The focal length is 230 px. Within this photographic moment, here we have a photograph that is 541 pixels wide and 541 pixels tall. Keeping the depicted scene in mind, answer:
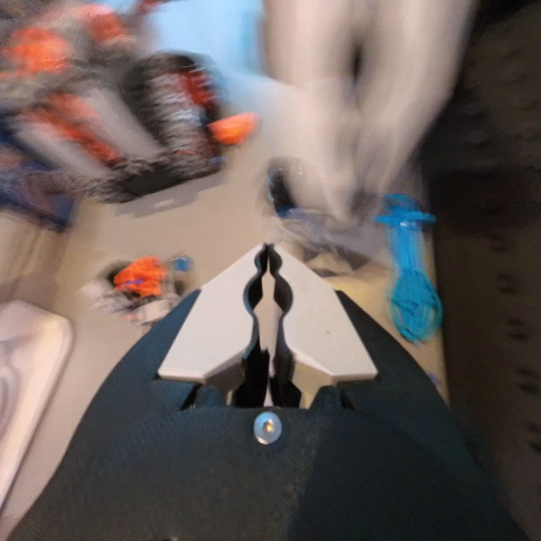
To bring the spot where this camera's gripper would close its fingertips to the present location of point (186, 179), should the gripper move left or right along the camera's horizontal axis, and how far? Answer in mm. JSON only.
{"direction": "left", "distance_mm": 89}

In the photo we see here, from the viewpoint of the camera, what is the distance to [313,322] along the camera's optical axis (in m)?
0.08

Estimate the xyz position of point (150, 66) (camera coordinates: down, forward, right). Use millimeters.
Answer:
(-162, 181, -96)

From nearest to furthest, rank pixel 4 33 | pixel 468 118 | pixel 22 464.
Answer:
pixel 468 118 < pixel 22 464 < pixel 4 33

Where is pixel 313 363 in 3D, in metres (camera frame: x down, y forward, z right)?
(0.027, 0.066, 0.013)

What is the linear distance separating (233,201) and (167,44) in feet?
1.08

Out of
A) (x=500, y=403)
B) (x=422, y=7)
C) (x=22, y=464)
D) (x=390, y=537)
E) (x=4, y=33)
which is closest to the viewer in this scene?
(x=390, y=537)

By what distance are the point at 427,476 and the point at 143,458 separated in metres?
0.05

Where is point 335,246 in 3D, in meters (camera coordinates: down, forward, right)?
(-0.018, 0.171, 0.049)

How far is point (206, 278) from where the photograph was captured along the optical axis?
0.675 feet

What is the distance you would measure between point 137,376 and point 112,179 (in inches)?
9.45

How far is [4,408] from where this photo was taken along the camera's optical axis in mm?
241

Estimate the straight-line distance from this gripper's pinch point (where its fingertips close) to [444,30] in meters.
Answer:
0.12

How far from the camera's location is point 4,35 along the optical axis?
0.807 feet

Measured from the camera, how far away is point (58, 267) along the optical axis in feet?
0.96

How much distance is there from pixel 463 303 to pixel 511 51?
0.547ft

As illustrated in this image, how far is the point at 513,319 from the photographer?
10.9 centimetres

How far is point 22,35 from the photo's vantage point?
0.549 ft

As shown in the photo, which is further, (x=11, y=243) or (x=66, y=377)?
(x=11, y=243)

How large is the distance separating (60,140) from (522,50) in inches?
13.13

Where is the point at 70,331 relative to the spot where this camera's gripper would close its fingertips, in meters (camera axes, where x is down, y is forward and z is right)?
(0.083, 0.098, -0.221)

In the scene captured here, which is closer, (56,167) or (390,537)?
(390,537)

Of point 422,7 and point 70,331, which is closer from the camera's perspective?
point 422,7

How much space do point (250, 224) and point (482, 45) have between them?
0.662 ft

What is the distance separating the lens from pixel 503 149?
0.13m

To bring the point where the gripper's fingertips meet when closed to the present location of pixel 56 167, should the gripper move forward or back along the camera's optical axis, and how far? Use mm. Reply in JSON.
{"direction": "forward", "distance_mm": 137}

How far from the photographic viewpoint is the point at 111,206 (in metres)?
0.29
